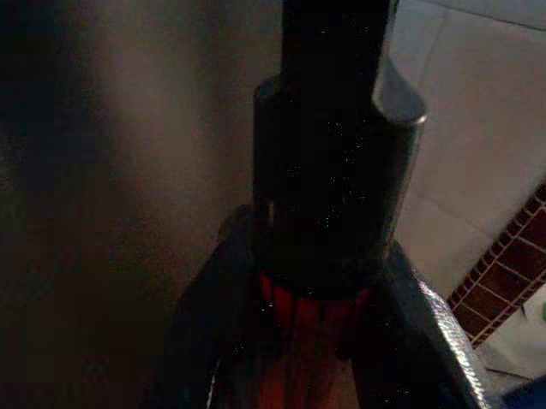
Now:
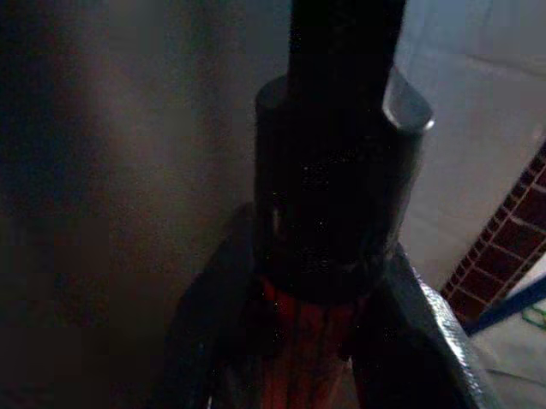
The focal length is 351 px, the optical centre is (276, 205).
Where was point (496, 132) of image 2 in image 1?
[533, 112]
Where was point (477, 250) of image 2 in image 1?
[502, 244]
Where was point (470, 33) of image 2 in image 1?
out of view
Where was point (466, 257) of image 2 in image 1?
[489, 251]
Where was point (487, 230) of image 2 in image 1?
[515, 223]
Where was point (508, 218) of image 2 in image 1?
[541, 209]
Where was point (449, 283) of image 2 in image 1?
[468, 279]
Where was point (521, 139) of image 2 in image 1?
out of view
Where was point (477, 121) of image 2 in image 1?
[512, 99]
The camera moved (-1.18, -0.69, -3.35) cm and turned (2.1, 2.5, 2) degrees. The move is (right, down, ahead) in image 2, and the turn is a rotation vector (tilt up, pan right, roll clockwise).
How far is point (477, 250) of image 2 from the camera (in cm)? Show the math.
In image 1: (502, 244)
Lens distortion: small
Without the rotation = (502, 244) rotated by (-2.1, -2.5, -2) degrees = (483, 248)
Parallax in x = 483 - 477 = 6 px, too small to triangulate
Depth by eye ≈ 49.7 cm
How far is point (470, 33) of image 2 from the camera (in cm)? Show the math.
In image 1: out of view, so can't triangulate
Depth by eye ≈ 38.2 cm
